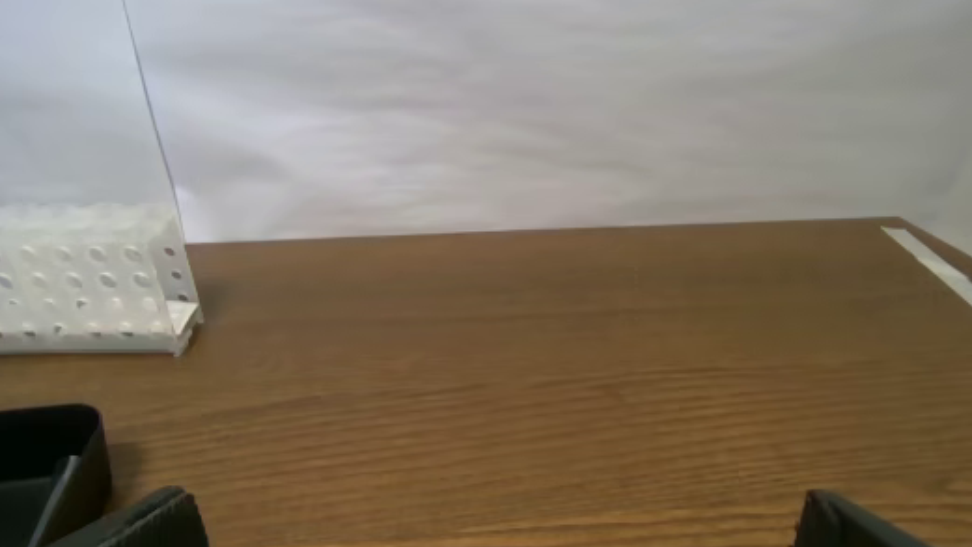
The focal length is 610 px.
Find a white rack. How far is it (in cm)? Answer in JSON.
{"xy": [34, 279], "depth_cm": 40.5}
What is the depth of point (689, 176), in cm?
64.0
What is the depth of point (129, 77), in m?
0.514
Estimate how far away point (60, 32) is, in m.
0.489
